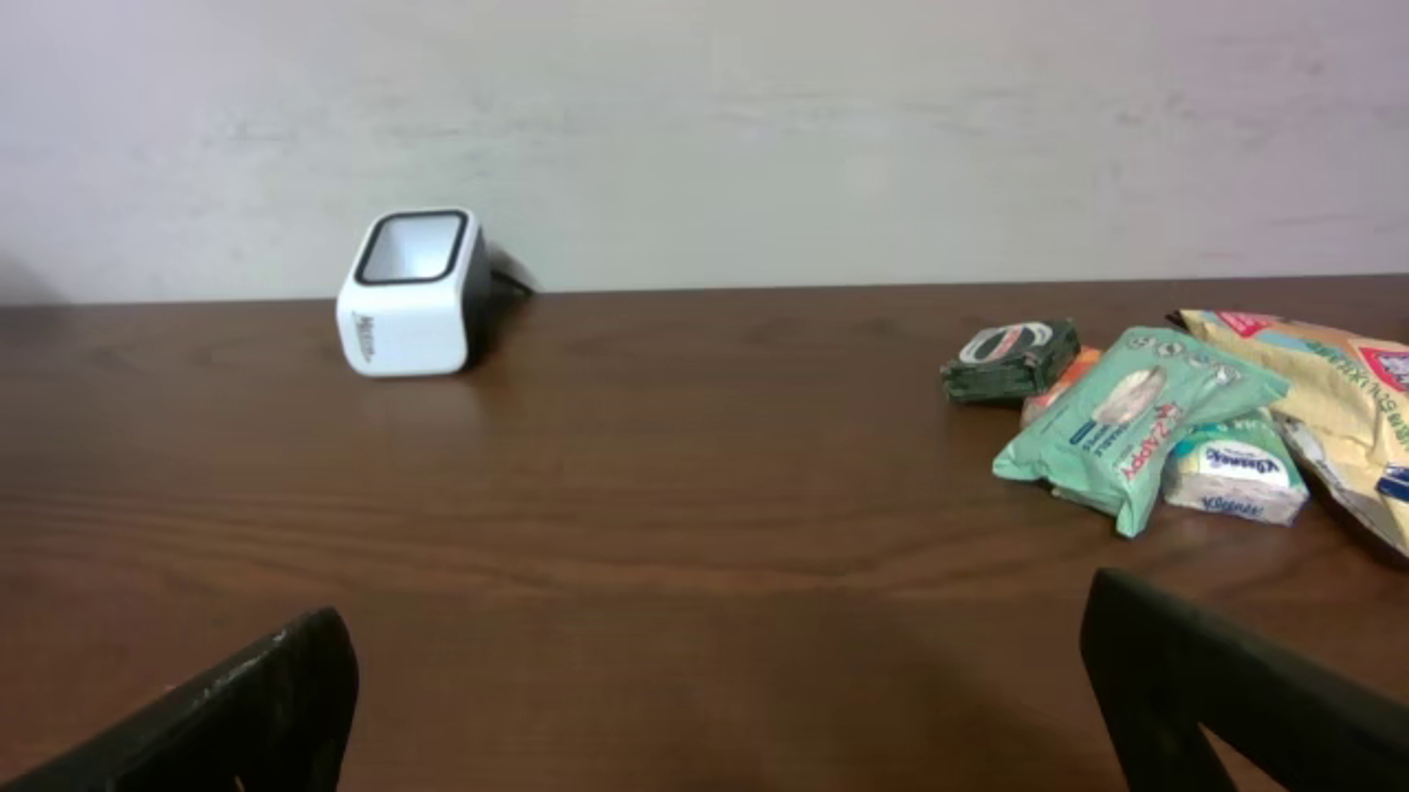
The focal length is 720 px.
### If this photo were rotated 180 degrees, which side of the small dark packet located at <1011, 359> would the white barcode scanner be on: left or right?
Right.

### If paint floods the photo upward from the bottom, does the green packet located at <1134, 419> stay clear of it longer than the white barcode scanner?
No.

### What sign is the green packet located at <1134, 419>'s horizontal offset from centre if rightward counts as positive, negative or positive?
Positive.

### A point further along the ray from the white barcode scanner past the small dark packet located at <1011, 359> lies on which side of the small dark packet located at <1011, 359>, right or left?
Right.

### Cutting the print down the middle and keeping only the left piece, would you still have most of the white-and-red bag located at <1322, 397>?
No.

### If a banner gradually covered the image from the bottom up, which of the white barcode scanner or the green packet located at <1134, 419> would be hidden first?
The green packet.

